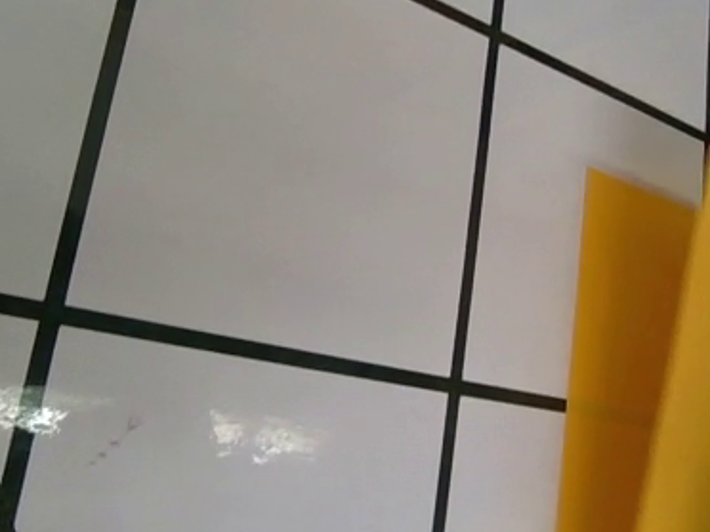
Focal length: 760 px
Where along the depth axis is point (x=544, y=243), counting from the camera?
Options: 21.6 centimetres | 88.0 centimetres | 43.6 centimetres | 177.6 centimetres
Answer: 21.6 centimetres
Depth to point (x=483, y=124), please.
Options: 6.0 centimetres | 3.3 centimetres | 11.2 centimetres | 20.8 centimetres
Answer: 20.8 centimetres
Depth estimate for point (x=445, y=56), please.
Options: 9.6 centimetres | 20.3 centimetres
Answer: 20.3 centimetres
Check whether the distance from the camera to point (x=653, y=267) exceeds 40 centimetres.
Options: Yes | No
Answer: No
